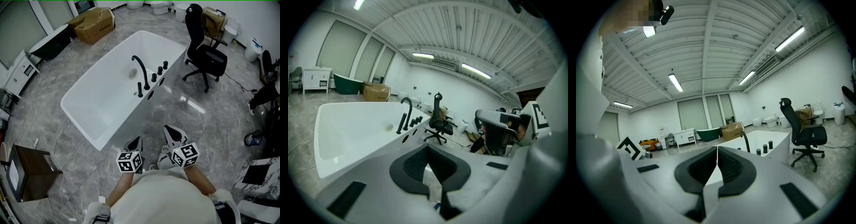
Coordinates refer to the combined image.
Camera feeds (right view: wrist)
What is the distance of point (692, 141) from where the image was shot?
10.533 ft

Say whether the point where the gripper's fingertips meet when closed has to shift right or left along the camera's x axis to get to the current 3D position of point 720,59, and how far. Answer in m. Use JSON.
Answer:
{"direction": "right", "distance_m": 0.140}

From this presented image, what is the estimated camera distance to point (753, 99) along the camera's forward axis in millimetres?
4370

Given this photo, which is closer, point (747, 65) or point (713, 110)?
point (747, 65)

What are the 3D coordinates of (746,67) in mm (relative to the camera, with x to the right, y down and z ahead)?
(1247, -1942, 2368)

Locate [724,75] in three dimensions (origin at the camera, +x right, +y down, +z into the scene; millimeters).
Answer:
(380, -1844, 2982)

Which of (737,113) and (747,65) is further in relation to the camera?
(737,113)

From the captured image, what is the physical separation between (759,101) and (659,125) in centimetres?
643.4

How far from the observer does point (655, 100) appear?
316.5 cm

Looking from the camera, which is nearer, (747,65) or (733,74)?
(747,65)

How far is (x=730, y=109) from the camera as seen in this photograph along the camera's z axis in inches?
179.76

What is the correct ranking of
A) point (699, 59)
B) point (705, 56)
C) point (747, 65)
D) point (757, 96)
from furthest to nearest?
point (757, 96) > point (747, 65) > point (699, 59) > point (705, 56)

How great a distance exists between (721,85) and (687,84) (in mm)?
1969

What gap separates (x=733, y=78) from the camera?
3379 millimetres

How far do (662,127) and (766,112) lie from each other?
6.369m

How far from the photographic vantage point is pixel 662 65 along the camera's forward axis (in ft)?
4.677

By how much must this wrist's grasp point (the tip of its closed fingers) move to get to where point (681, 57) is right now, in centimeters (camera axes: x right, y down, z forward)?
(-101.4, -168.4, 136.5)

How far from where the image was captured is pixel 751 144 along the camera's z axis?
119.5 centimetres

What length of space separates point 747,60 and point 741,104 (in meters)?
2.952

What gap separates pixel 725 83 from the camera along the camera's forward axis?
149.09 inches

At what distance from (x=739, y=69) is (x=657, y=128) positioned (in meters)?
5.479

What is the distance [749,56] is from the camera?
6.210ft

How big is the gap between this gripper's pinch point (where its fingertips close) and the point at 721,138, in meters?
3.411

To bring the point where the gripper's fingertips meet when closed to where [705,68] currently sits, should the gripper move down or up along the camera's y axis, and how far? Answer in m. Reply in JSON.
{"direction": "up", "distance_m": 1.778}

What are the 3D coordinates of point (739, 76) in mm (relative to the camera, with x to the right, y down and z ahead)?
(1128, -1850, 2952)

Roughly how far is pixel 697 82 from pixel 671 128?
2987mm

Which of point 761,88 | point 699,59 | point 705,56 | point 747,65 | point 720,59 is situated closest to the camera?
point 705,56
